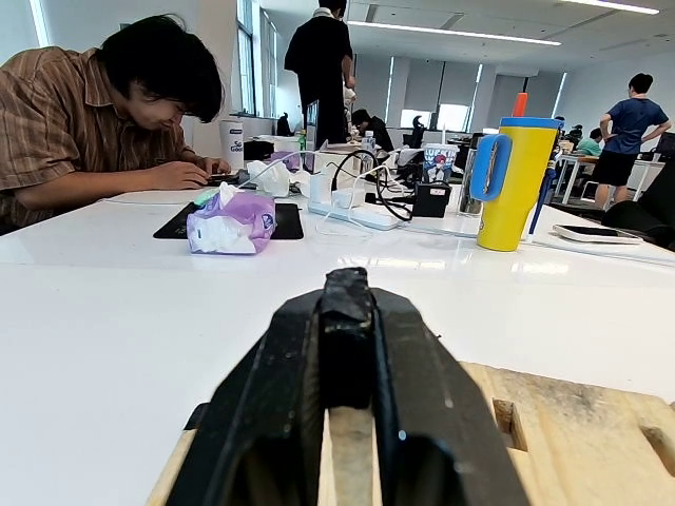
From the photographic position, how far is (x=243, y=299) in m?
0.330

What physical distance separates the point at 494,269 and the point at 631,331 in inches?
6.23

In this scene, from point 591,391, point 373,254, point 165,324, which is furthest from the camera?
point 373,254

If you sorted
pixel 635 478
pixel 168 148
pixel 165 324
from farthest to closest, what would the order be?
pixel 168 148 → pixel 165 324 → pixel 635 478

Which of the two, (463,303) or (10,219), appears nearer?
(463,303)

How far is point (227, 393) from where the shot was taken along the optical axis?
0.194 feet

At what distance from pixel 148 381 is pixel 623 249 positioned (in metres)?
0.684

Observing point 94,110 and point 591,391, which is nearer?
point 591,391

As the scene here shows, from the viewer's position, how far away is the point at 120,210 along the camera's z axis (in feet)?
2.036

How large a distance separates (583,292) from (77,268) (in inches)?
23.67

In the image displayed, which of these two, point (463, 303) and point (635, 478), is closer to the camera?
point (635, 478)

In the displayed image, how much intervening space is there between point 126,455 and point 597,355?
347 mm

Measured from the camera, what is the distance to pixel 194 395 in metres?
0.214

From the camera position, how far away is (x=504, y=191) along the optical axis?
0.505 m

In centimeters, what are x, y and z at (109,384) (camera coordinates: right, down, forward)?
(-16.2, 7.6, 22.1)

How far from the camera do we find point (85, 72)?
73.4cm

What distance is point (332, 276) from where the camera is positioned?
93mm

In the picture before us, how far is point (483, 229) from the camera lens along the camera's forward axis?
1.747 ft

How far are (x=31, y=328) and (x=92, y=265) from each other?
13.9 cm

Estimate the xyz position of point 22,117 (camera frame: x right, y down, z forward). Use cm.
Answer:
(-67.6, -33.0, 65.8)

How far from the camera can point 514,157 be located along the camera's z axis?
494 millimetres

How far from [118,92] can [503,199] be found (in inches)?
35.17

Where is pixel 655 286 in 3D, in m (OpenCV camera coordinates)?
(0.397, 0.016, 0.403)
